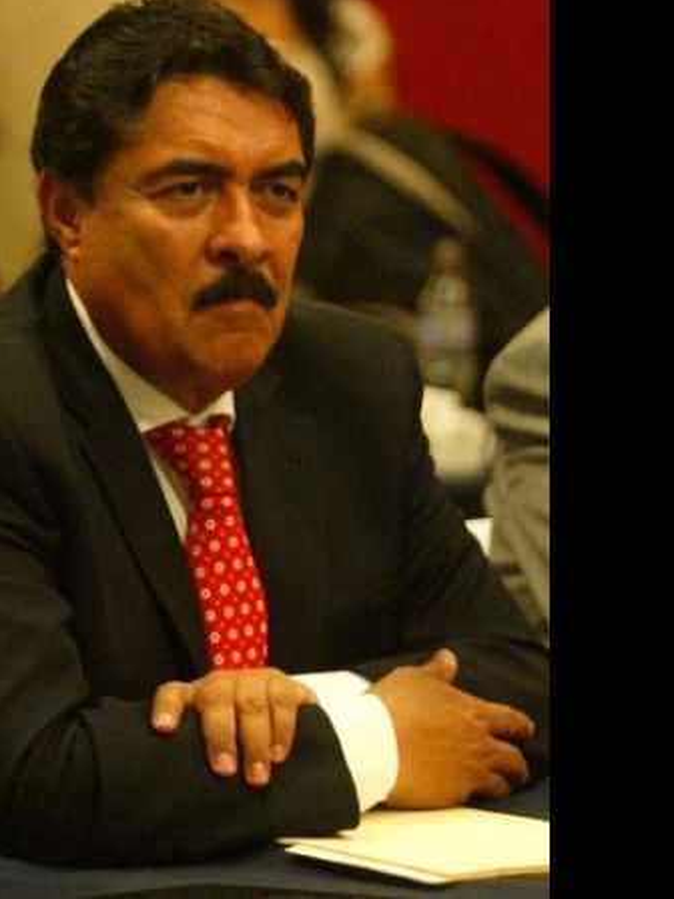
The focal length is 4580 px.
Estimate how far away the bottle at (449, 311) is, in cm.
918.0
